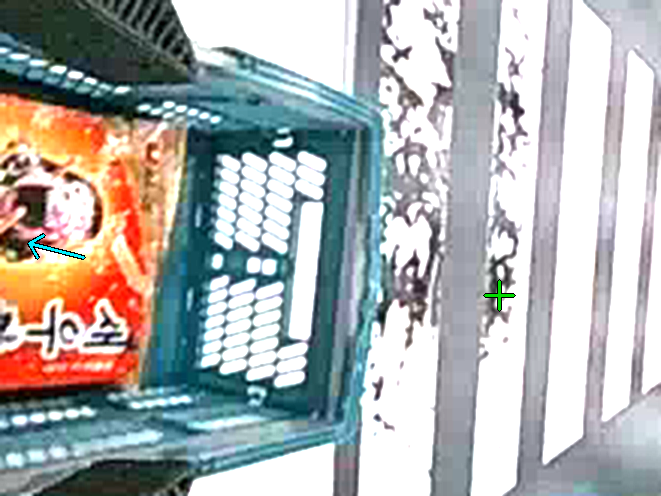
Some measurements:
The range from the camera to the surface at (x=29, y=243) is 0.38 meters.
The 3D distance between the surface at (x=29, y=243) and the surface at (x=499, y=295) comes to 2.35 meters.
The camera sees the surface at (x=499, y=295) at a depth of 2.57 meters.
